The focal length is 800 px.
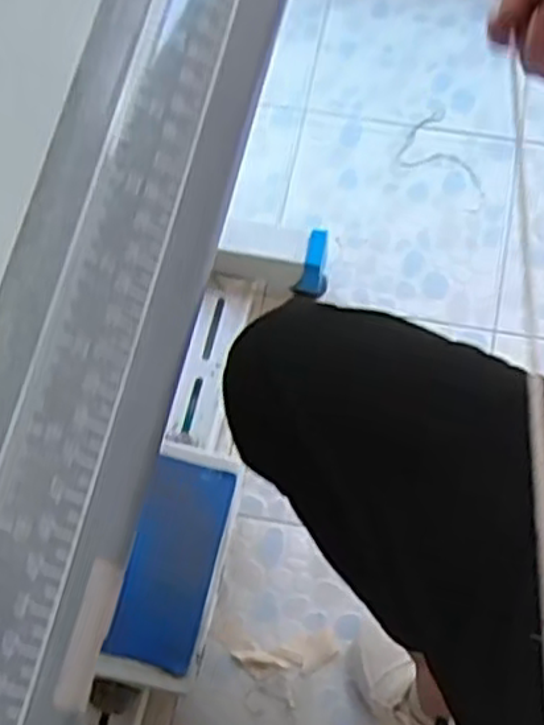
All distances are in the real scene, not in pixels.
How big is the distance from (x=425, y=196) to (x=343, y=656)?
0.637m

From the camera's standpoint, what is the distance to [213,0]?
0.895 feet

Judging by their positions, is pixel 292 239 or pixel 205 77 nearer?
pixel 205 77

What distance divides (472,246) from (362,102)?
0.869 feet

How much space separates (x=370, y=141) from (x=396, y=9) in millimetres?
255

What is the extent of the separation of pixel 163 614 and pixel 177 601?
2.1cm

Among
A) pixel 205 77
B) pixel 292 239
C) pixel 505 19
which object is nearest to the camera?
pixel 205 77

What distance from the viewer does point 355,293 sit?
1.083 m

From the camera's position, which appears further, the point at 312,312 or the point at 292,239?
the point at 292,239

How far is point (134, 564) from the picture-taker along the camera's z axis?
0.835 m

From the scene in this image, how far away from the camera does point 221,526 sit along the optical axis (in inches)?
34.58

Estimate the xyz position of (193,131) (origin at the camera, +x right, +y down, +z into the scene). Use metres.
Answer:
(-0.023, -0.065, 0.254)

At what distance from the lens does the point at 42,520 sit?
194 millimetres

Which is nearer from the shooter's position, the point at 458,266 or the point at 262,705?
the point at 262,705

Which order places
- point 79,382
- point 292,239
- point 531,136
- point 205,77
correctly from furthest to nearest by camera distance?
point 531,136
point 292,239
point 205,77
point 79,382

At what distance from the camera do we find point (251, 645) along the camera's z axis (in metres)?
0.858

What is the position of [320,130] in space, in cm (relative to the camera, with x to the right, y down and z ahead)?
(6.6, -31.2, 121.6)

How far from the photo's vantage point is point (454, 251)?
111.5cm

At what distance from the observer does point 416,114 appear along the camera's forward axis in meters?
1.223

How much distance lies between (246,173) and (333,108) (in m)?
0.177

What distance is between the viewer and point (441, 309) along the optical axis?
106.8 cm

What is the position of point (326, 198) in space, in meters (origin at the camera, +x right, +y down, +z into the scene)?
(0.072, -0.208, 1.140)

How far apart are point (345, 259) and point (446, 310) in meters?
0.152
